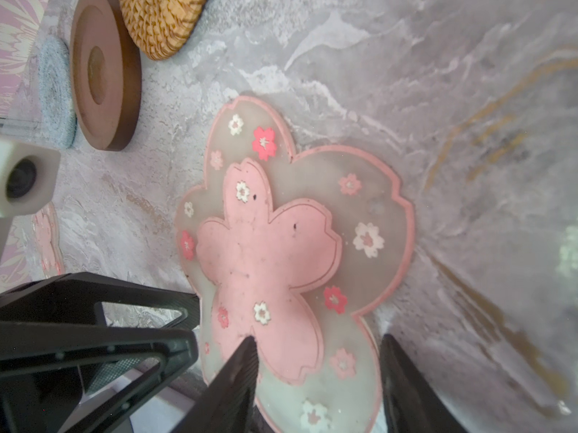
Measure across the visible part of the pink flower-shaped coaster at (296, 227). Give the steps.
Physical span: about 12.8 cm
Edge pixels: (258, 405), (311, 149)
Span in pixels = sqrt((311 - 258)^2 + (405 - 149)^2) = 261 px
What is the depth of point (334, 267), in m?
0.101
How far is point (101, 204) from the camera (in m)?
0.243
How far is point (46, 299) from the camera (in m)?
0.129
